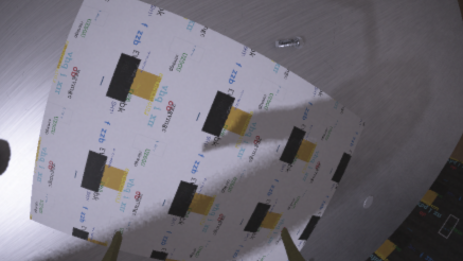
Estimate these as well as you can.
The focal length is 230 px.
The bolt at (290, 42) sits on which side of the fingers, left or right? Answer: right
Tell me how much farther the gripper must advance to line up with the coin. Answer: 10.2 centimetres
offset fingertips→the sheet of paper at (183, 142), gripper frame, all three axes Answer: left 1.3 centimetres / up 1.7 centimetres / forward 8.0 centimetres
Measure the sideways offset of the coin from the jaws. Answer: right 22.7 centimetres
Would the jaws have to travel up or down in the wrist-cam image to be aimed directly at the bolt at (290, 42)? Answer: up
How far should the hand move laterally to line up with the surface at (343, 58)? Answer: right 14.4 centimetres
